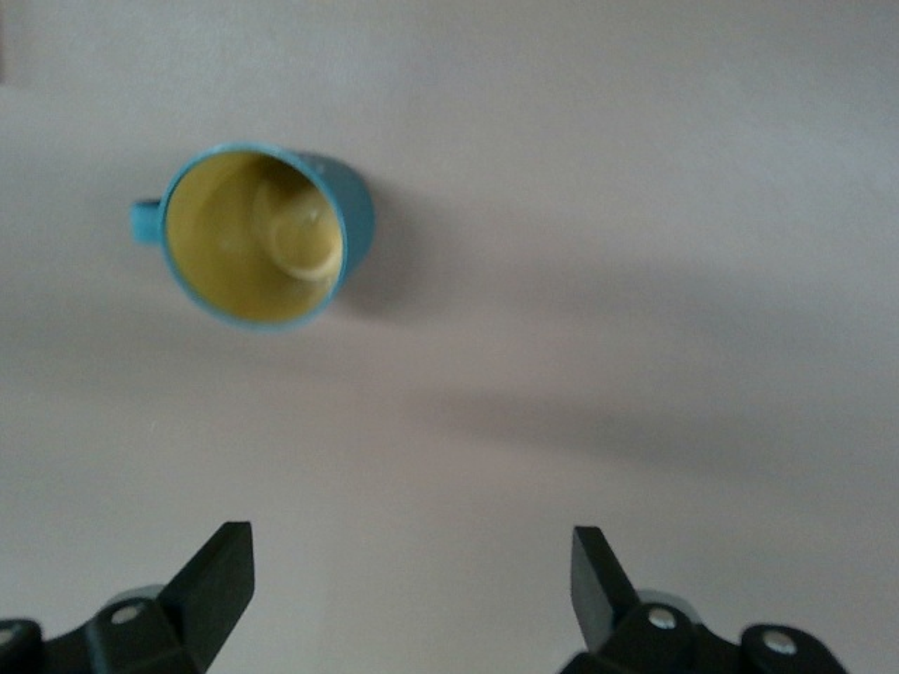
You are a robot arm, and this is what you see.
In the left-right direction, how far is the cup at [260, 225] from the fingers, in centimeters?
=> 10 centimeters to the left
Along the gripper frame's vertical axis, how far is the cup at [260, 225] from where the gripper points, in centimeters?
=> 11 centimeters up
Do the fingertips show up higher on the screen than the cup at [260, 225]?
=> no
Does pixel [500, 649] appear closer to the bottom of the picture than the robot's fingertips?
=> yes
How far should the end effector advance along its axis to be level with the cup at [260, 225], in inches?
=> 7 inches
